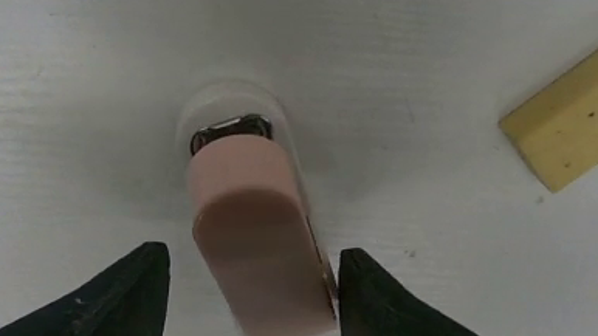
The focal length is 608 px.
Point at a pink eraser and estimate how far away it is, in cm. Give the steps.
Location: (259, 270)
Endpoints: (199, 252), (307, 215)
Size in the image = sqrt((307 - 199)^2 + (252 - 215)^2) = 114 px
Physical size ≈ 2.2 cm
Distance from the camera = focal length * physical size / size in the image = 608 * 2.2 / 114 = 11.7 cm
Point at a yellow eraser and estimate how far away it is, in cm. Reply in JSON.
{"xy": [582, 116], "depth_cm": 14.5}
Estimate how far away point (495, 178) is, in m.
0.17
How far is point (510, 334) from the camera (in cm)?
20.1
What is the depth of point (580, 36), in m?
0.15
